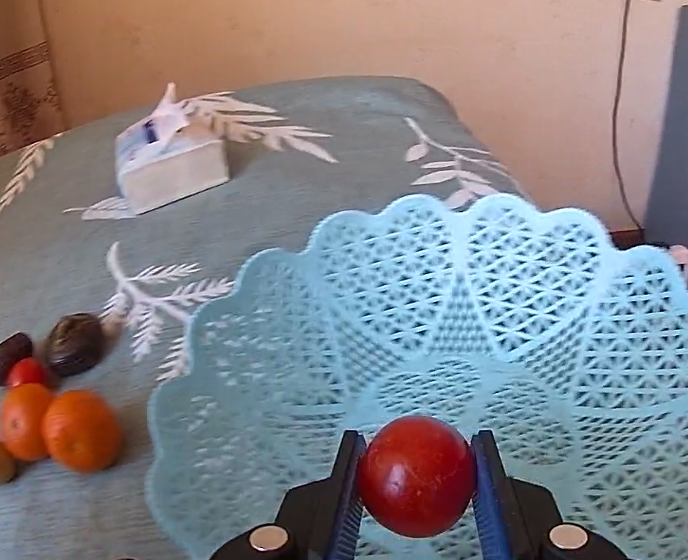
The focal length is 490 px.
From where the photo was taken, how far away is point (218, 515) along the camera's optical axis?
0.149 metres

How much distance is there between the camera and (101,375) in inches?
10.04

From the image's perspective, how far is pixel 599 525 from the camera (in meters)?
0.141

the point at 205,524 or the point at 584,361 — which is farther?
the point at 584,361

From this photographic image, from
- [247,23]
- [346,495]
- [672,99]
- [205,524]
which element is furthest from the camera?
[672,99]

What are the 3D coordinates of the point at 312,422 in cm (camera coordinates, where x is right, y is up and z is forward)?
(-1.5, -6.2, 20.7)

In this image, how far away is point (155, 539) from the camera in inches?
6.78

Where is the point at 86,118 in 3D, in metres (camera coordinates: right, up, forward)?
(-0.687, 0.431, 1.114)

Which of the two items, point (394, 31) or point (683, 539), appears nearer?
point (683, 539)

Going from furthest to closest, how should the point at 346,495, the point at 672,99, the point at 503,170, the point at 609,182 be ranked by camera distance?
the point at 609,182 > the point at 672,99 > the point at 503,170 > the point at 346,495

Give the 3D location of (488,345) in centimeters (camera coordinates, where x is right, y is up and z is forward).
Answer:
(6.9, -3.1, 22.5)

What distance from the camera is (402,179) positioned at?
1.244ft

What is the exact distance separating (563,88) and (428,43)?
1.327 ft

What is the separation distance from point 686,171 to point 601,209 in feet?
1.041

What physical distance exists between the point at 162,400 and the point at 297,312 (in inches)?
3.16

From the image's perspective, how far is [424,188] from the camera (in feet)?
1.190

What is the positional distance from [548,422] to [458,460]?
108 mm

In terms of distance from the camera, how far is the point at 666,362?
0.537 feet

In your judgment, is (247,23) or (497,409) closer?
(497,409)

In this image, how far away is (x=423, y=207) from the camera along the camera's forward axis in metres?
0.237

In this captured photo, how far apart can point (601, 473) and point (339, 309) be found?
140 millimetres

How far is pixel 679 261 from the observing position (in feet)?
3.556

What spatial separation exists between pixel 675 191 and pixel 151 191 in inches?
57.18
